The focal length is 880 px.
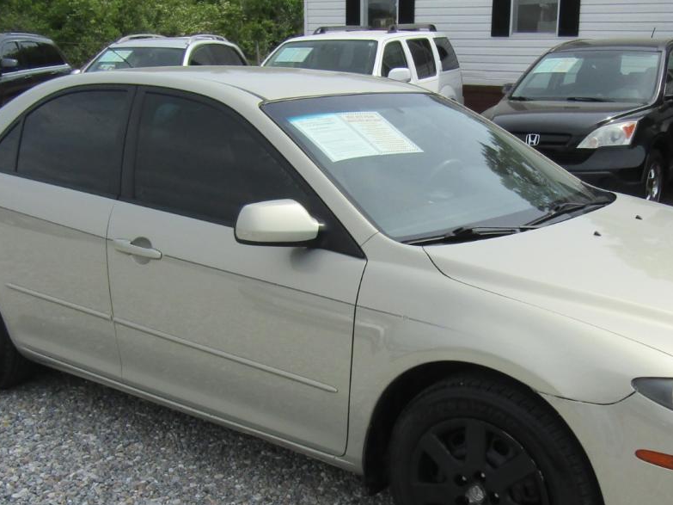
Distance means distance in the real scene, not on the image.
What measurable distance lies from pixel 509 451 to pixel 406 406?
1.44 ft

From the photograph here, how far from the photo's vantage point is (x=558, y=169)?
4.04 meters

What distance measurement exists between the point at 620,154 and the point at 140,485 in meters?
5.67

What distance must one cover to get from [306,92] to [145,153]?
2.30 feet

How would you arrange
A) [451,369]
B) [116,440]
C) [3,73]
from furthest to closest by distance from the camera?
[3,73]
[116,440]
[451,369]

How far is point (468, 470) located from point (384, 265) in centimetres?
72

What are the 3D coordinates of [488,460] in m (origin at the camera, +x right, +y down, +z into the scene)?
(0.48, 0.65, 2.69)

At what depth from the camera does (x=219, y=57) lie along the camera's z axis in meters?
13.5

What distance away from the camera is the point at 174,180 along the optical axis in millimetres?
3564

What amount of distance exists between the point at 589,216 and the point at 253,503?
175cm

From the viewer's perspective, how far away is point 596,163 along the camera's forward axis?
781 centimetres

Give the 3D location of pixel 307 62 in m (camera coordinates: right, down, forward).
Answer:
(-0.35, -2.38, 11.41)

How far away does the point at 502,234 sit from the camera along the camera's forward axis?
314cm

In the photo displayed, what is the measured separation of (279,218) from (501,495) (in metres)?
1.15

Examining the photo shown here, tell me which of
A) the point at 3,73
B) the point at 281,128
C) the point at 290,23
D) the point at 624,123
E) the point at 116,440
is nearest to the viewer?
the point at 281,128

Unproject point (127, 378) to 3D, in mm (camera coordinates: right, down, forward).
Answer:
(-878, 537, 3749)

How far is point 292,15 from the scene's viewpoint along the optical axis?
37.0 meters

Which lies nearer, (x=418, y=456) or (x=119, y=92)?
(x=418, y=456)

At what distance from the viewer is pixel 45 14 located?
31.1 metres

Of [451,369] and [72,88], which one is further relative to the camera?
[72,88]

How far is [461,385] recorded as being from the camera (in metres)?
2.72

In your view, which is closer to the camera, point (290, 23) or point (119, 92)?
point (119, 92)

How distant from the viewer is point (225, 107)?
3490 millimetres
